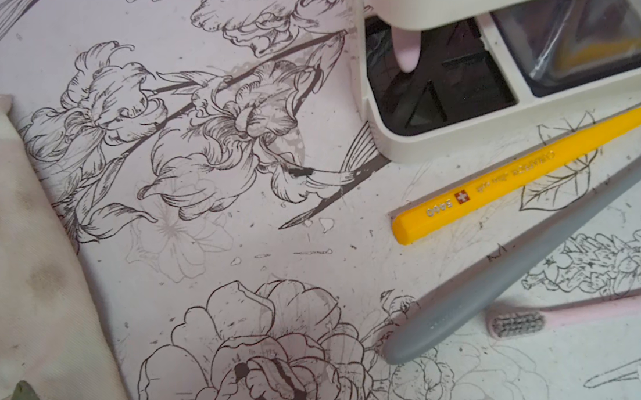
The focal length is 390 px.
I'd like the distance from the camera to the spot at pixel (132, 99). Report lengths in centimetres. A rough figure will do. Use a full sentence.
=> Measured from the camera, the spot at pixel (132, 99) is 24 centimetres away.
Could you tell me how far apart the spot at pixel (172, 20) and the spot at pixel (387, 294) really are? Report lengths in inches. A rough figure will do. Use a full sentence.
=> Measured point to point, the spot at pixel (172, 20) and the spot at pixel (387, 294) are 8 inches apart.
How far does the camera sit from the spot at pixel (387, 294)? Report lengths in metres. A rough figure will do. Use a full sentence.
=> The camera is separated from the spot at pixel (387, 294) by 0.18 metres.
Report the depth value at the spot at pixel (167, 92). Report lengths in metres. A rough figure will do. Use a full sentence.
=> The spot at pixel (167, 92) lies at roughly 0.24 metres from the camera.
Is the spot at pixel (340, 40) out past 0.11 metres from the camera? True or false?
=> true
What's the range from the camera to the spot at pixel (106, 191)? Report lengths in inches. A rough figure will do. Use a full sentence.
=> In camera coordinates, the spot at pixel (106, 191) has a depth of 9 inches.
